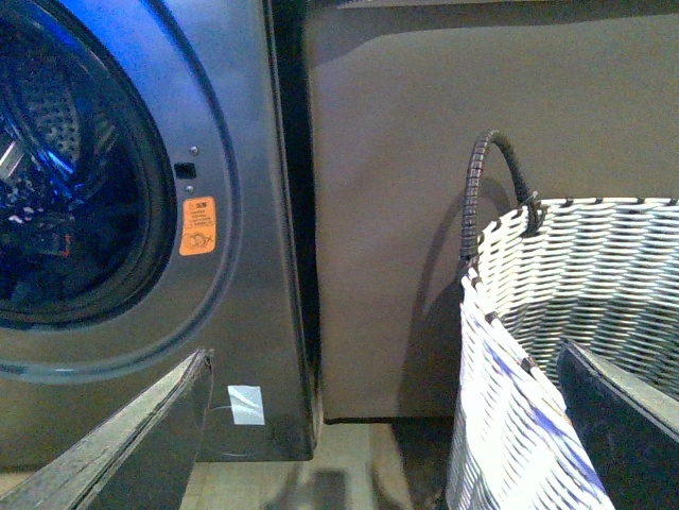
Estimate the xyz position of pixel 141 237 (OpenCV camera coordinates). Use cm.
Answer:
(-20.7, -2.4, 43.8)

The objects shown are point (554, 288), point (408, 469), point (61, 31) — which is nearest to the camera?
point (61, 31)

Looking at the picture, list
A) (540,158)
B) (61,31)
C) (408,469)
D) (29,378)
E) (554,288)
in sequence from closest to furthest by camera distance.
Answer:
(61,31) → (540,158) → (554,288) → (29,378) → (408,469)

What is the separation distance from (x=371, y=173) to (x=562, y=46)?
0.637 feet

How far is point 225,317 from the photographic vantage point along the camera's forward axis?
1.572 ft

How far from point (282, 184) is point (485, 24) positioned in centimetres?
22.1

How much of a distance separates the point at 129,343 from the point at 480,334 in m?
0.423

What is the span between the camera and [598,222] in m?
0.423

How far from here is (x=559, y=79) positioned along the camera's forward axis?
36.7 centimetres

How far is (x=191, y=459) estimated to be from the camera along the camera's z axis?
88 millimetres

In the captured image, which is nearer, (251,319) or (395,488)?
(251,319)

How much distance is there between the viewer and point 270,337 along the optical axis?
1.616ft

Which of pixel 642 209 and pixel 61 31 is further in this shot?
pixel 642 209

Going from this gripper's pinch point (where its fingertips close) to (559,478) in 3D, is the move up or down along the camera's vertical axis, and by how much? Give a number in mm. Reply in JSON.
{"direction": "down", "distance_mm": 81}

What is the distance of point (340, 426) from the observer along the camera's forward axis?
680 mm

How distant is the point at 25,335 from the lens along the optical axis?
50.3 cm

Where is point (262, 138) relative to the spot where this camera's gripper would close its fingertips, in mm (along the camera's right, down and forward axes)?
(-76, -130, 273)

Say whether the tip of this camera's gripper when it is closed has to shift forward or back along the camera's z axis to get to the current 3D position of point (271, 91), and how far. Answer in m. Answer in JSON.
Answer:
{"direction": "forward", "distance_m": 0.255}

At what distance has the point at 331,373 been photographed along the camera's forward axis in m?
0.557

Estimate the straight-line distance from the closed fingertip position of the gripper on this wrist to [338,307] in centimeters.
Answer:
40.0

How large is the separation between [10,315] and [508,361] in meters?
0.555

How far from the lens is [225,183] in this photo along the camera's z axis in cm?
39.8

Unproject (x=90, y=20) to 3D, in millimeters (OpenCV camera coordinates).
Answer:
(-195, -187, 326)

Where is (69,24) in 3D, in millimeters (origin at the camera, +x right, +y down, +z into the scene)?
(-213, -185, 330)

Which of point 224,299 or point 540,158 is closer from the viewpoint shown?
point 540,158

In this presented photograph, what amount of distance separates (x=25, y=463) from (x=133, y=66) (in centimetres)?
62.2

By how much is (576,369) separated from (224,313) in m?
0.427
